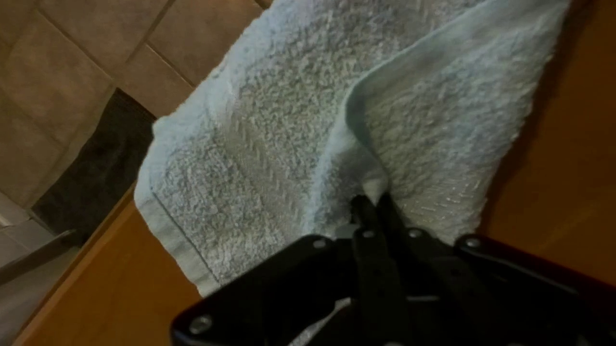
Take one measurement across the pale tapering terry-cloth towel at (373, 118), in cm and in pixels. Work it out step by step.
Physical size ≈ 18.5 cm
Endpoints: (140, 169), (536, 83)
Size in the image = √((536 - 140)² + (169 - 83)²) = 405 px
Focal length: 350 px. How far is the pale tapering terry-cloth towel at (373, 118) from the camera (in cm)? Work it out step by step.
Distance from the camera = focal length × physical size / size in the image = 350 × 18.5 / 405 = 16.0 cm
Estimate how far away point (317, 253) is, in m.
0.114
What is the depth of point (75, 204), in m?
1.252
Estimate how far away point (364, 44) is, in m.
0.147
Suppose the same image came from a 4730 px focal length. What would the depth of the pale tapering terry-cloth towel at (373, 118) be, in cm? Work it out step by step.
Distance from the camera = focal length × physical size / size in the image = 4730 × 18.5 / 405 = 216.1 cm
